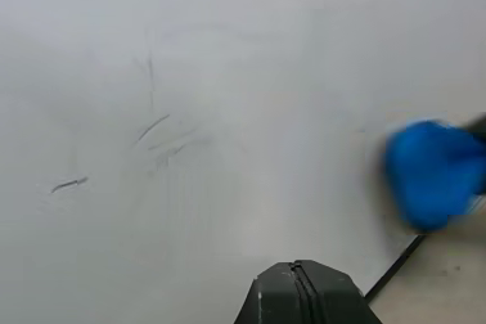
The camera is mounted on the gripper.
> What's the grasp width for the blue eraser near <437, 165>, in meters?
0.036
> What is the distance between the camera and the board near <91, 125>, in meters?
0.096
